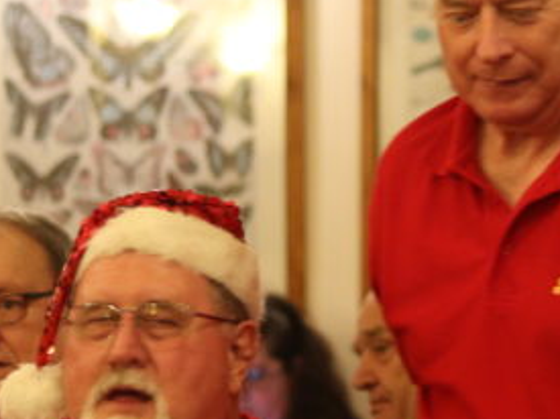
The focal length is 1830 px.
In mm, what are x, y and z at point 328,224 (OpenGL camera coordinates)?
(125, -39, -4692)

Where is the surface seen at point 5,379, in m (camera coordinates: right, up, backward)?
(-0.41, -0.26, -2.83)

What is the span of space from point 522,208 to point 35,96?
104 inches

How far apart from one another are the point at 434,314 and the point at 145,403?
42 centimetres

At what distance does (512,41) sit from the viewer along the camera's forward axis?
2327 millimetres

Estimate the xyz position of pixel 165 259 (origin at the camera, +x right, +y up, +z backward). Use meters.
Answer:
(-0.16, -0.07, -2.62)

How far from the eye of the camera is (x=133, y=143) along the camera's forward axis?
4755 mm

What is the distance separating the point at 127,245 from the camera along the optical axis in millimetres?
2642

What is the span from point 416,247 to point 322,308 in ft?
7.50

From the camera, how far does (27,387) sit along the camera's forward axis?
267 centimetres

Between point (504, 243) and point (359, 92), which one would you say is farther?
point (359, 92)

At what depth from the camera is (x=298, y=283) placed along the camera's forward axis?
4680mm

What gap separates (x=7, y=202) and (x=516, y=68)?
266cm

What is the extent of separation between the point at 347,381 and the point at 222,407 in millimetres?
2108

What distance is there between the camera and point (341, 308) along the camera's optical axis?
15.4 ft

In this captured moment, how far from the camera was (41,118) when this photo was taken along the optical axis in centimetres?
478

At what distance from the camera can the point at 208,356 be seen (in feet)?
8.41

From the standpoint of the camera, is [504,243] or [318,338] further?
[318,338]

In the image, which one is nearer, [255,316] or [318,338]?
[255,316]

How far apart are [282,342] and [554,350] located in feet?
7.49

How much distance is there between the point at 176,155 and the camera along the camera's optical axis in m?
4.74
